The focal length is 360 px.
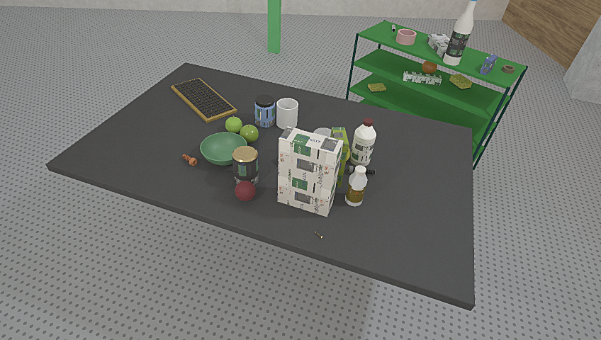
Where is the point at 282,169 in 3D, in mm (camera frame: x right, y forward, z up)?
(-48, 961, 1)

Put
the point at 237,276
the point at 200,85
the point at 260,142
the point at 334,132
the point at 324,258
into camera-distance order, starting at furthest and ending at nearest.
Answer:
the point at 237,276 > the point at 200,85 > the point at 260,142 > the point at 334,132 > the point at 324,258

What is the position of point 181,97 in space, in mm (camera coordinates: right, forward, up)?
(-476, 1427, 289)

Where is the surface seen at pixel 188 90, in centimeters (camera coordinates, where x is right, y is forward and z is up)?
(-45.1, 144.9, 32.2)

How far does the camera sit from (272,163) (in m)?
1.176

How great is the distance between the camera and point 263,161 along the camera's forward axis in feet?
3.868

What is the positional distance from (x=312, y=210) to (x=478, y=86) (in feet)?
4.613

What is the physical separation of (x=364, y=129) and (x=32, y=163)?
1.944 m

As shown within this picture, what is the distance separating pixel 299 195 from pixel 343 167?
16.0 centimetres

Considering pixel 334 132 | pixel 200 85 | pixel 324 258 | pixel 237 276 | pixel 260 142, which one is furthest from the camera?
pixel 237 276

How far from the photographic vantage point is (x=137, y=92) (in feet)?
8.664

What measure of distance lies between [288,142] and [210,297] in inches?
36.40

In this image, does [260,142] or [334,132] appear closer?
[334,132]

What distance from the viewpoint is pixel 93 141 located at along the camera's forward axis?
1.206m

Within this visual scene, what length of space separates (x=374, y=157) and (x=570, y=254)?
4.264ft

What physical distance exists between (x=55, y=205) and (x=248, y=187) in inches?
53.68

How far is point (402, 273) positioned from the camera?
89.7 cm

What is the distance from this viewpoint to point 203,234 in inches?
68.25

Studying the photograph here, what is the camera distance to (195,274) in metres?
1.575

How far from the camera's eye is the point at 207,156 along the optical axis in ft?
3.785

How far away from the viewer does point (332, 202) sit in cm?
105.6

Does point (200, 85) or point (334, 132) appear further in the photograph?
point (200, 85)
